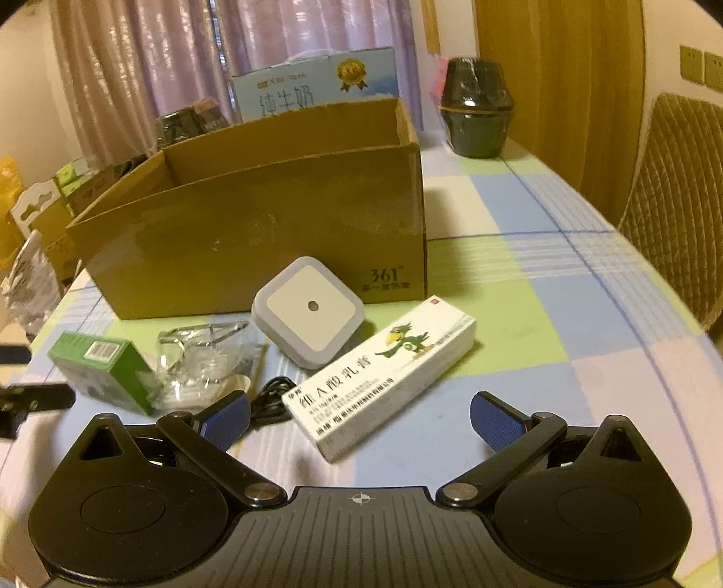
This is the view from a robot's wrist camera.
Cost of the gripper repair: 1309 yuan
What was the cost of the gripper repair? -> The gripper repair cost 1309 yuan.
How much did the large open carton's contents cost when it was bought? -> The photo can't tell us what its contents cost.
Which one is more in the foreground, the open cardboard box at pixel (253, 235) or the spot at (587, 152)? -> the open cardboard box at pixel (253, 235)
So how far away from us is the spot at (260, 370) in this picture? (Unit: inches) -> 9.4 inches
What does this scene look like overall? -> A black two-fingered gripper reaches over a table with a checked cloth in pale blue, green and white. Several small items sit in front of a large open cardboard box, with more things behind it. Curtains, a wooden panel and a patterned chair are in the background.
How far is the blue milk carton at pixel (316, 86) from where the picture was taken? (Unit: inches) -> 18.1 inches
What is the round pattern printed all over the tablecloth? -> It isn't round; it's checked squares.
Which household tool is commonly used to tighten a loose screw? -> A screwdriver
The long white ointment box at pixel (384, 375) and the spot at (584, 281): which is further from the camera? -> the spot at (584, 281)
